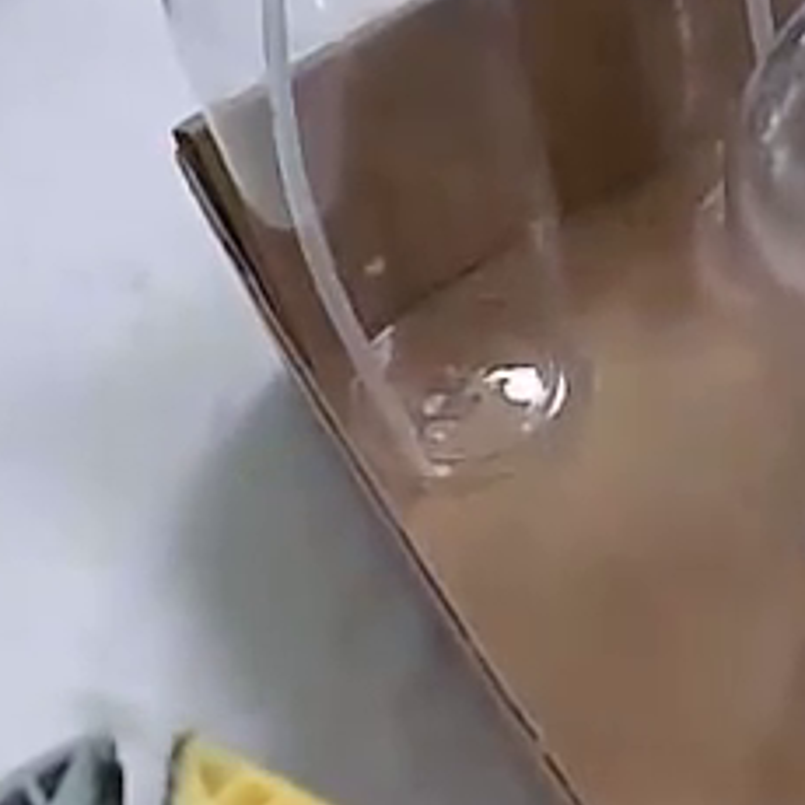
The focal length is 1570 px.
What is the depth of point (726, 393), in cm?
25.9
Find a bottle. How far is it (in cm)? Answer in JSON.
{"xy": [341, 15], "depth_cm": 20.0}
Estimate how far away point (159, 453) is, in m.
0.30
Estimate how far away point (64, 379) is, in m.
0.32
